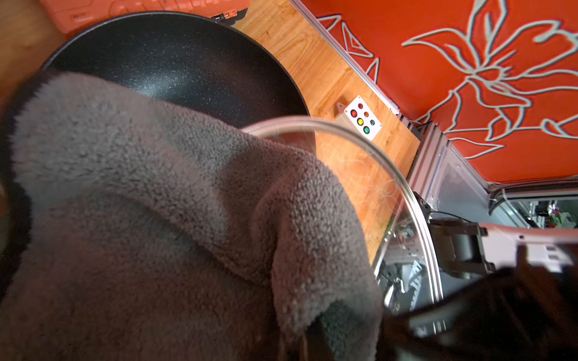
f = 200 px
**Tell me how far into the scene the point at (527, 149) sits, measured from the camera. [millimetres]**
Around 482 mm.

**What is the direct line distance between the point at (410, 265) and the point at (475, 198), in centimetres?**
Around 32.8 cm.

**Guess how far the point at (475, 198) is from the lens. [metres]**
Around 0.580 m.

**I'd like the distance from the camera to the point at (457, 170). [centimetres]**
Around 56.8 cm.

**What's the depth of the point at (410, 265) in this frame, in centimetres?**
Around 44.0 cm.

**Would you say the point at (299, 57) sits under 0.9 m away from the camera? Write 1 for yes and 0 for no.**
1

